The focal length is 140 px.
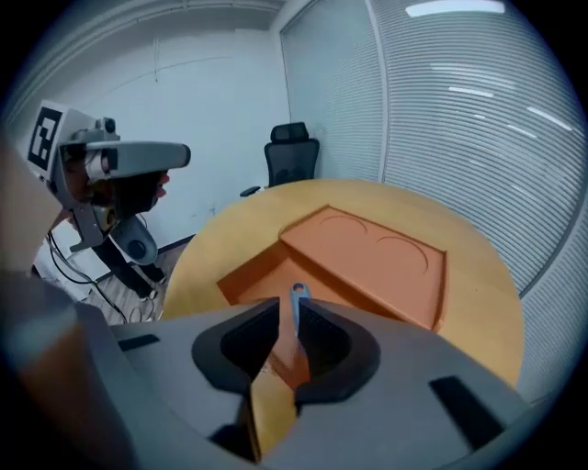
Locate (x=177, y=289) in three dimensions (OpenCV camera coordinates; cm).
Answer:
(-23.5, 11.6, 22.0)

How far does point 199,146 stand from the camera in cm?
122.7

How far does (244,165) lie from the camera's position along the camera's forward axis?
158.6 cm

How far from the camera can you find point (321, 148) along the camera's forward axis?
1.156 m

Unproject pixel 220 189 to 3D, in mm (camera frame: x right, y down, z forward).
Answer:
(-932, -539, 1581)

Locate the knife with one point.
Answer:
(297, 296)

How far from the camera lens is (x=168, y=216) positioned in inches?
54.72

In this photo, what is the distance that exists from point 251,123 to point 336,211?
1749 mm

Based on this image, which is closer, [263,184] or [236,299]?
[236,299]

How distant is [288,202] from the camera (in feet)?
1.686

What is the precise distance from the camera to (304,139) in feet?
3.627

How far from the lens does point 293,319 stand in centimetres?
16.4

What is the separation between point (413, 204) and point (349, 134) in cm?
72.3

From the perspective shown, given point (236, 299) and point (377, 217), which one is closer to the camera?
point (236, 299)

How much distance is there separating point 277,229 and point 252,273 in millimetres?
174

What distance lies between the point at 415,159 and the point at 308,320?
2.978ft

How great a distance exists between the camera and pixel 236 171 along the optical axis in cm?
157.2
